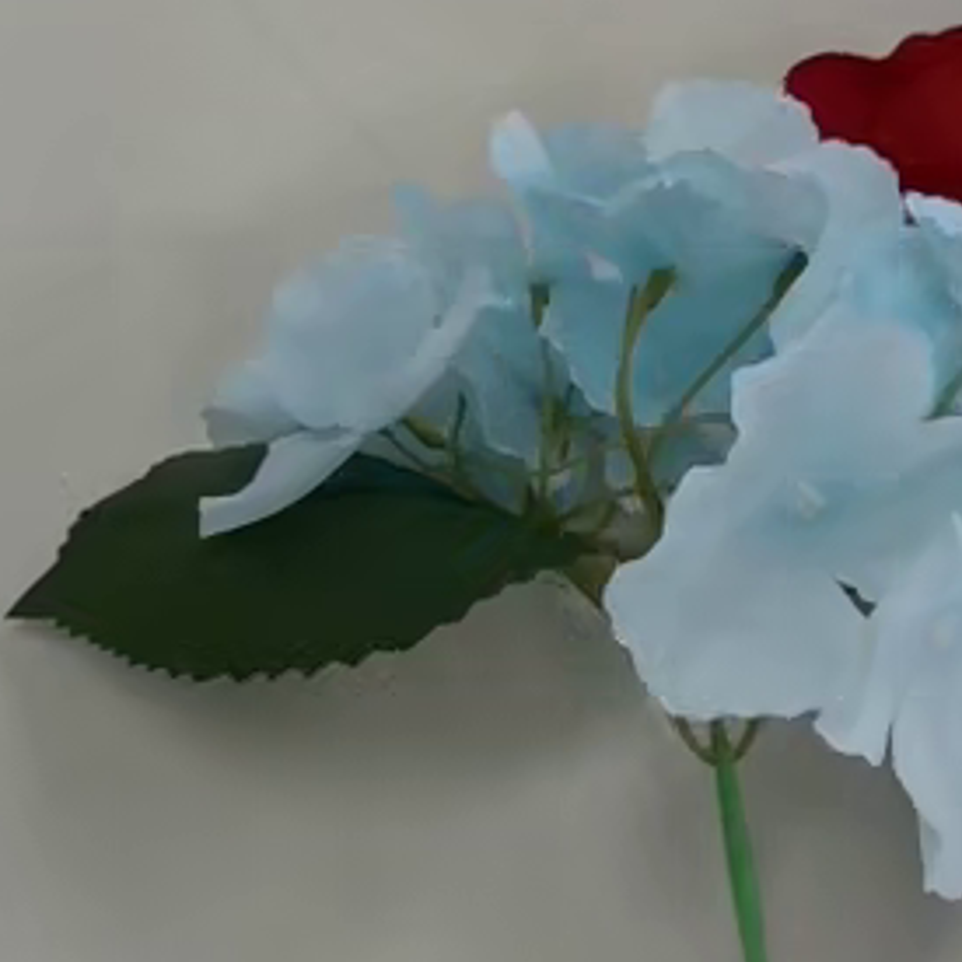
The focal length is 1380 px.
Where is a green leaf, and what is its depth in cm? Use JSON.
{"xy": [369, 554], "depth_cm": 22.1}
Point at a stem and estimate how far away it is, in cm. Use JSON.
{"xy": [732, 809], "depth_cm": 26.8}
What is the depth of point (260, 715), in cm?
24.9
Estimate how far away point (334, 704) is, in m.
0.254
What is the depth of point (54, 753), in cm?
23.5
